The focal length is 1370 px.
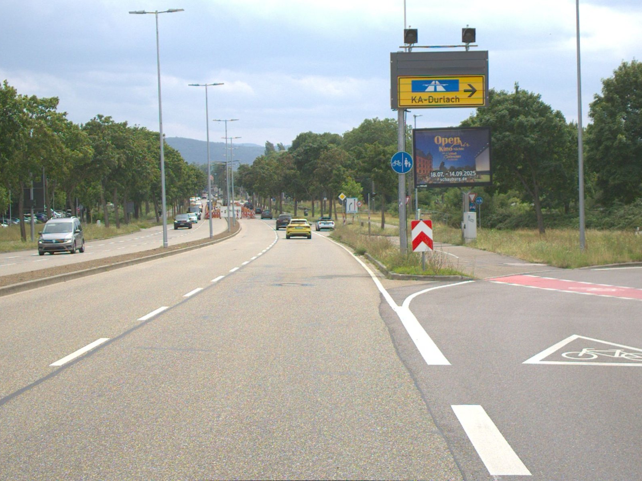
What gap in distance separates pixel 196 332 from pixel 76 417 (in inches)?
288

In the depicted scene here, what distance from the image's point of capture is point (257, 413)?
10.5 meters

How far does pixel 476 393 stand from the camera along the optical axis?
11749 mm

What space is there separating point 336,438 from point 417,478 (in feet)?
5.20

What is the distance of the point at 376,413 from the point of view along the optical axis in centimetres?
1057

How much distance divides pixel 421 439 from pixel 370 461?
3.09ft

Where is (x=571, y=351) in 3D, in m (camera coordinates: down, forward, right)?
(1.27, 15.78, 2.86)

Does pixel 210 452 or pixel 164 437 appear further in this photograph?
pixel 164 437

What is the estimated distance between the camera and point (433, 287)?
95.8 feet

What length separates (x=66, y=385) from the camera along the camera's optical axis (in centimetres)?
1215

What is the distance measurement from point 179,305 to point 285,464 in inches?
569

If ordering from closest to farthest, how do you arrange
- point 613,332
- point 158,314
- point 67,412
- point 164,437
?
point 164,437
point 67,412
point 613,332
point 158,314

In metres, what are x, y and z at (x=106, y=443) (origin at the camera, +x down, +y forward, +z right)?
(1.34, 9.14, -1.42)

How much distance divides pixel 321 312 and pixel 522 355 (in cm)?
639

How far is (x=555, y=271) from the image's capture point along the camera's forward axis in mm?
37637

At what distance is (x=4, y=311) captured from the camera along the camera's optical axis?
70.4ft

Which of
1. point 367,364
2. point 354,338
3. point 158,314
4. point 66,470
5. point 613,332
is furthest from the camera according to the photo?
point 158,314

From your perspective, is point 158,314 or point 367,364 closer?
point 367,364

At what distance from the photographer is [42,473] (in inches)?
318

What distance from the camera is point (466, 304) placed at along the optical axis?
23992 millimetres

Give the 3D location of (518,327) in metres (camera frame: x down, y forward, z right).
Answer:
(1.20, 19.10, 2.74)

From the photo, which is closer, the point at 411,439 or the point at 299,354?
the point at 411,439

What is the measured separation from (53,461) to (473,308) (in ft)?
49.4
